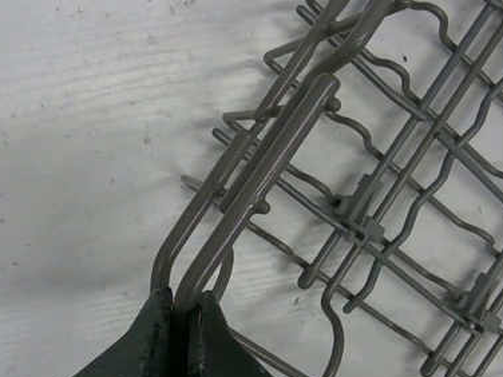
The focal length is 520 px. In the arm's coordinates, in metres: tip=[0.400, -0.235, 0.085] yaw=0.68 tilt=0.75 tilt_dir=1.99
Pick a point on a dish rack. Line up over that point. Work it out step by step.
Dish rack: pixel (498, 18)
Going straight down, the gripper lands at: (181, 325)
Offset right in the image ≈ 0.154 m
Offset up in the image ≈ 0.114 m
Image right, in the arm's axes = (cos(yaw), sin(yaw)) = (cos(0.68), sin(0.68)) = (0.778, 0.629)
Image up, in the arm's axes = (-sin(yaw), cos(yaw)) = (-0.629, 0.778)
Move = offset right × image right + offset up × image up = 0.154 × (0.778, 0.629) + 0.114 × (-0.629, 0.778) = (0.048, 0.186) m
Goal = tip + move = (0.400, -0.235) + (0.048, 0.186) = (0.448, -0.049) m
Distance to move = √(0.048² + 0.186²) = 0.192 m
Lined up before moving (within 0.02 m)? 0.192 ≥ 0.02, so no
